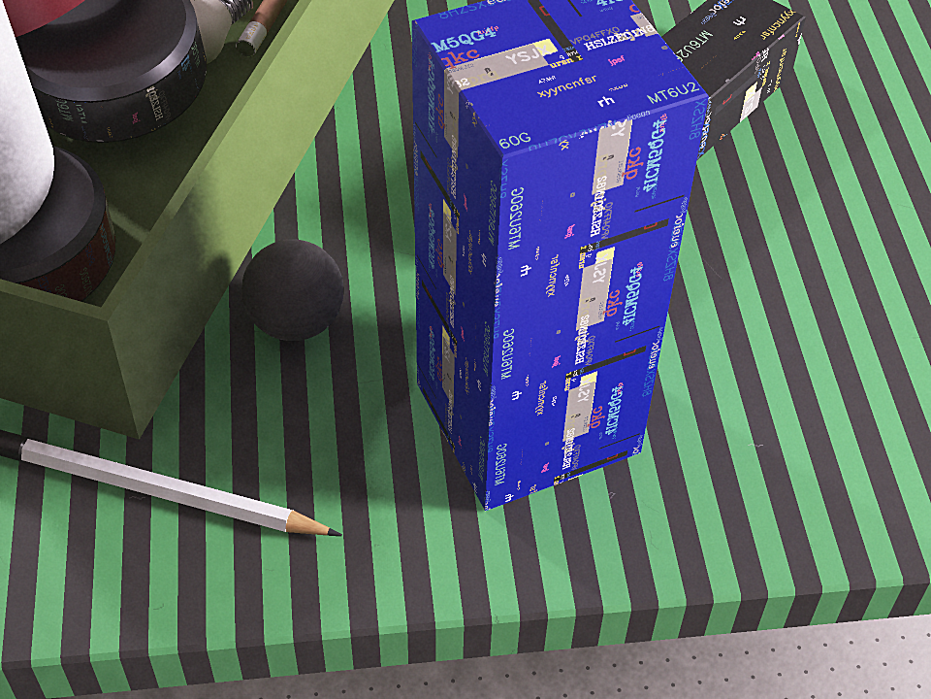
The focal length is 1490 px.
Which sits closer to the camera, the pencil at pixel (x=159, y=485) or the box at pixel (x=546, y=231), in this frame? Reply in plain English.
Depth-wise, of the pencil at pixel (x=159, y=485) and the box at pixel (x=546, y=231), the nearer is the box.

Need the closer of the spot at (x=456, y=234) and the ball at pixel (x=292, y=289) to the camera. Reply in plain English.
Between the spot at (x=456, y=234) and the ball at pixel (x=292, y=289), the lens is nearest to the spot at (x=456, y=234).

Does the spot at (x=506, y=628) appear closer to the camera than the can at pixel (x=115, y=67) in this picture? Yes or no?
yes

